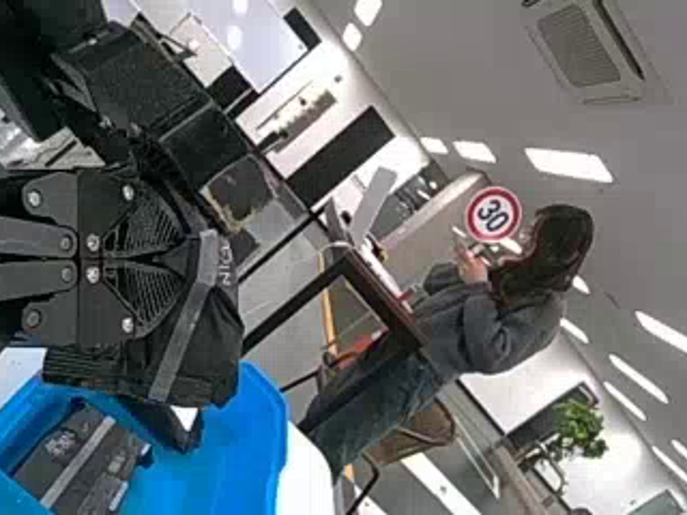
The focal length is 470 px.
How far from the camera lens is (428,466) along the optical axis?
4.147 m

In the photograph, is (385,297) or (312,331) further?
(312,331)

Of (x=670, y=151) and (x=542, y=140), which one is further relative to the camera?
(x=542, y=140)

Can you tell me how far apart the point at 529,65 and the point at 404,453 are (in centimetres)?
306.8

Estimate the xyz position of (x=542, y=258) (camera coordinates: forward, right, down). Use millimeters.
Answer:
(1362, 573, 3)

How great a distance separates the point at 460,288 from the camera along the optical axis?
1.455 meters

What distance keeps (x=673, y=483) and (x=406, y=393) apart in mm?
7811

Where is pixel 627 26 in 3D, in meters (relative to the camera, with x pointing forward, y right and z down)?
(2.528, 1.531, -1.245)

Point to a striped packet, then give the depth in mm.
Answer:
[84,460], 341 mm

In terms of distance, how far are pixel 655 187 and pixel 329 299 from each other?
329.2cm

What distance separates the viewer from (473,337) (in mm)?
1338

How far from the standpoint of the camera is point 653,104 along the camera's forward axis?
277.9cm

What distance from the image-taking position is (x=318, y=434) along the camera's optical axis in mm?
1366

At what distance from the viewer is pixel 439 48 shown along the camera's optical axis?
4.644 meters

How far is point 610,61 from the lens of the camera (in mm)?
2772

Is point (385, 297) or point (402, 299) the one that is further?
point (402, 299)

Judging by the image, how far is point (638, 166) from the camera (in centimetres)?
334.4

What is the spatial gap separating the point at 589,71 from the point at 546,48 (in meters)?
0.362

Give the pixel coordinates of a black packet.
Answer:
(196, 331)
